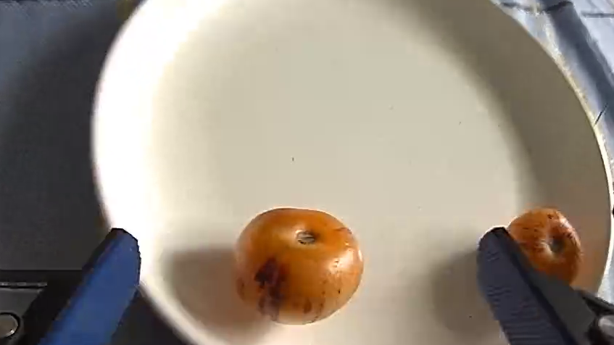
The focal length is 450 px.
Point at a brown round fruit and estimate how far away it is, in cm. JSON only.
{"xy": [296, 259], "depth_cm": 13.4}
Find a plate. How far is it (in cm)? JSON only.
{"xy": [335, 76], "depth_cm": 23.6}
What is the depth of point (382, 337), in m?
0.161
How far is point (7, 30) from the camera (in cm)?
21.0
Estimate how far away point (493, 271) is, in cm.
9.7
